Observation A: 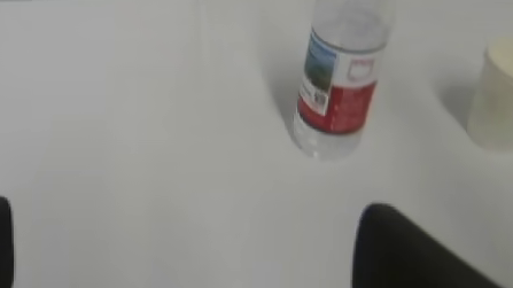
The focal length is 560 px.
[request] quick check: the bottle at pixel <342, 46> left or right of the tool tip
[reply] Right
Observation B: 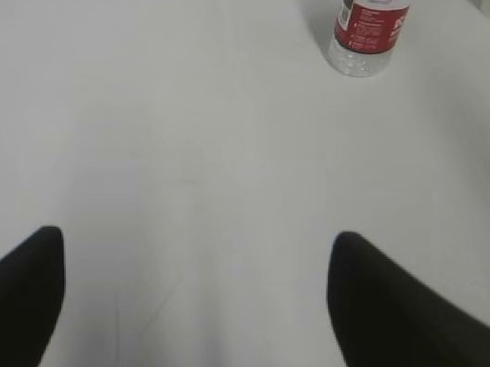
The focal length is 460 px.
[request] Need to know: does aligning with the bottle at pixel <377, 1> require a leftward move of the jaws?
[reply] No
